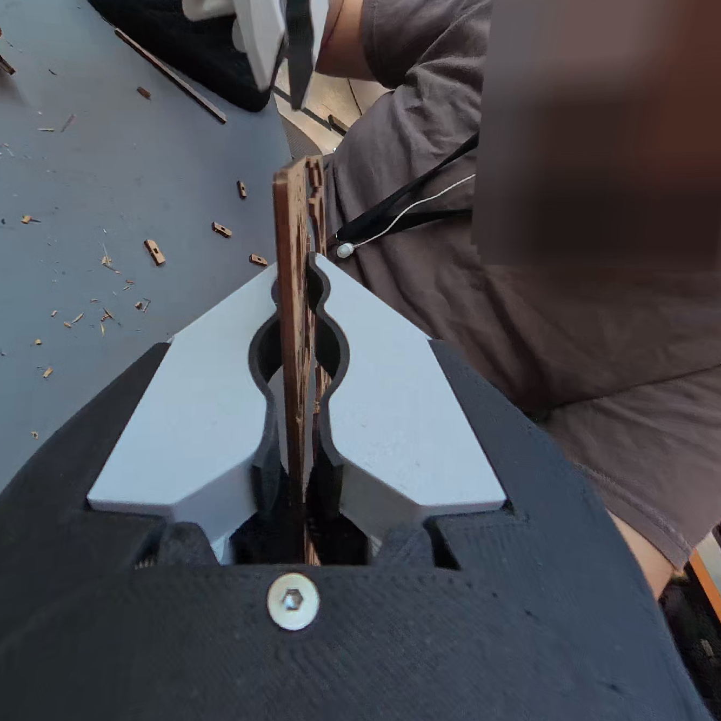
> From where this photo was taken, how far away is the spot at pixel (558, 402)? Round it.
around 37cm
> From where this photo was taken, how far away is the spot at pixel (502, 520)? Round it.
around 7cm
> From where this photo was taken, how far away is the spot at pixel (267, 683)? Round it.
around 5cm
> From where this photo was taken, how far away is the spot at pixel (100, 343)? Round it.
around 18cm
> From where this photo was taken, how far away is the spot at pixel (331, 20)? Round it.
around 42cm
